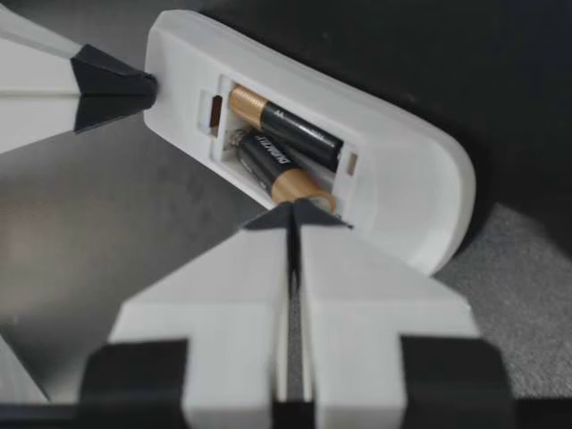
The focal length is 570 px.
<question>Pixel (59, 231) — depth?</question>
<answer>Around 393 millimetres.</answer>
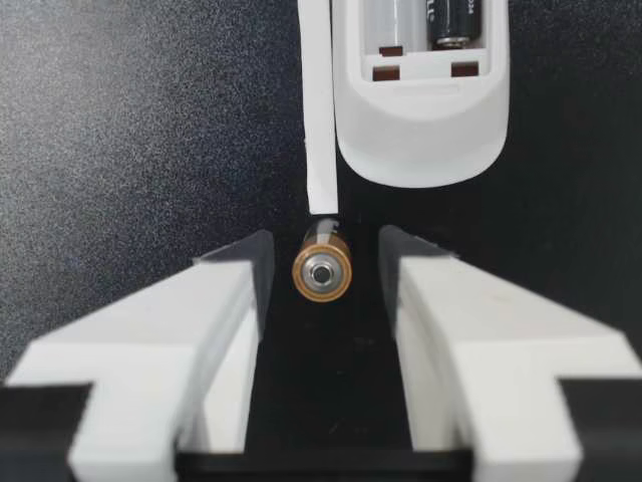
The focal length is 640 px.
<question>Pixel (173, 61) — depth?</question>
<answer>Around 188 millimetres.</answer>
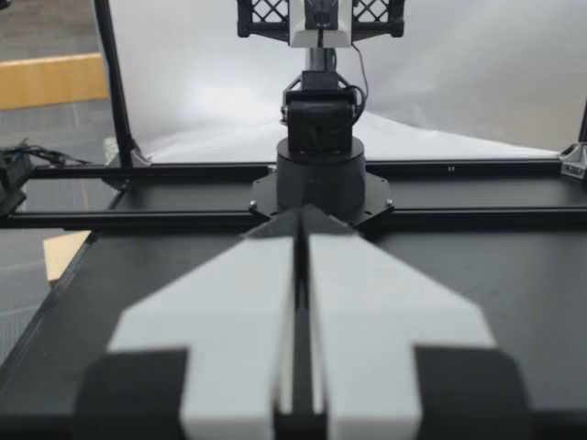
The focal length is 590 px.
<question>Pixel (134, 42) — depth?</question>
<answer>Around 1007 millimetres.</answer>
